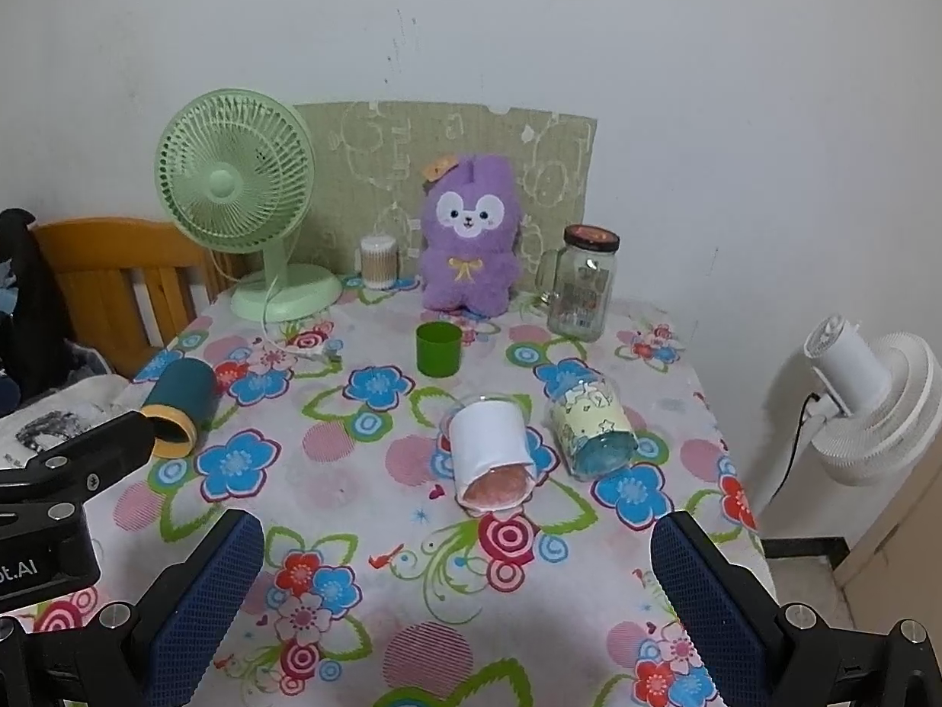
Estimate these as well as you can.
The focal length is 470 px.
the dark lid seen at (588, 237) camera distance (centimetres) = 54.5
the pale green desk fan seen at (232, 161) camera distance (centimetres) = 45.7
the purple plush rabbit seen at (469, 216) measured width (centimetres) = 12.6
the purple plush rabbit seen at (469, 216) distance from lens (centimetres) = 60.3
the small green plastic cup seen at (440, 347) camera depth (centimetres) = 51.0
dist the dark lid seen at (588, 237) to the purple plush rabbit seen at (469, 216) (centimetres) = 16.2
